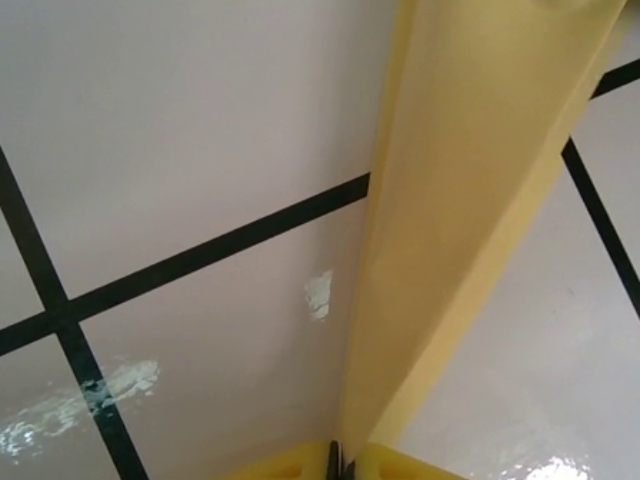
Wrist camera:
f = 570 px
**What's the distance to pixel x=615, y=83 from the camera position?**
4.7 in

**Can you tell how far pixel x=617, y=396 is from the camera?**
4.2 in

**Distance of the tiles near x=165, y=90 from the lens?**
4.1 in

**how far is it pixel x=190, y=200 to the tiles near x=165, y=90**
0.8 in

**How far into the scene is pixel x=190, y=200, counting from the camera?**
4.0 in

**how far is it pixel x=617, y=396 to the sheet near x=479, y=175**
2.0 in

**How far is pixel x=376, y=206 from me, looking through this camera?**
4.1 in

